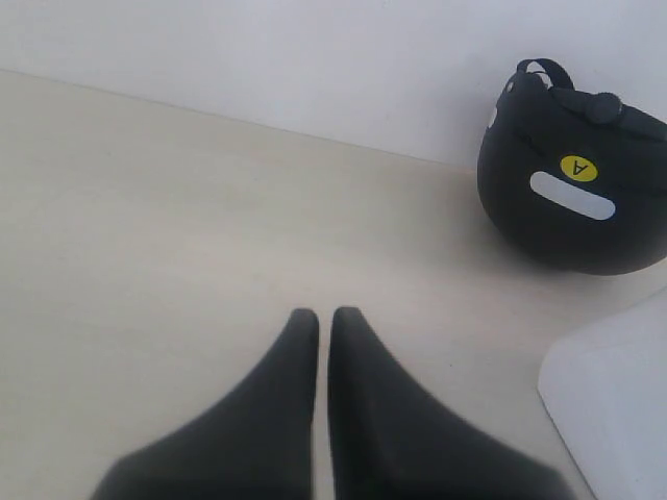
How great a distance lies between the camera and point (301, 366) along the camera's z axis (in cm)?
8.7

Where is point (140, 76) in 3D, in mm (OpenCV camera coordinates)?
(-237, -186, 640)

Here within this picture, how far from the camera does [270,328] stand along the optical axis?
1.194 ft

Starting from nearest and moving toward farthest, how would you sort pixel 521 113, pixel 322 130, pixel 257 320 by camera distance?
pixel 257 320 < pixel 521 113 < pixel 322 130

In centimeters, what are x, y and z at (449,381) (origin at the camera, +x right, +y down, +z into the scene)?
(8.2, 10.8, 35.8)

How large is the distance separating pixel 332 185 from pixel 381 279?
162 millimetres

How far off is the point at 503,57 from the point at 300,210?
0.316 meters

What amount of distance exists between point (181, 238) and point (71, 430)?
18.6 cm

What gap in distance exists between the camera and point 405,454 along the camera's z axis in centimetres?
5.9

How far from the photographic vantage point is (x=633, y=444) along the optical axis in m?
0.271

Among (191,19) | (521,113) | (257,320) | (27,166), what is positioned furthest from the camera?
(191,19)

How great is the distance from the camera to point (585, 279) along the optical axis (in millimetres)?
515

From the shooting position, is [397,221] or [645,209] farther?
[397,221]

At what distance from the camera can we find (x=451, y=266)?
0.484 metres

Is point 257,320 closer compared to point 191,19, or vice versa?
point 257,320

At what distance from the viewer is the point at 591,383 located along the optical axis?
29.8 cm

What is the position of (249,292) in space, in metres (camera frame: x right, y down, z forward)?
(-0.063, 0.050, 0.392)

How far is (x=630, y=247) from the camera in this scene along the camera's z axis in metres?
0.405

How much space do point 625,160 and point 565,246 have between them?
83 millimetres

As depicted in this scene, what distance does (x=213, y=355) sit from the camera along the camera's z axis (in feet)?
1.096

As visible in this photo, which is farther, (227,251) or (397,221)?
(397,221)

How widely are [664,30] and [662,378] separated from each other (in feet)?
1.580

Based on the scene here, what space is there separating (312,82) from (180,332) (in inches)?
15.39
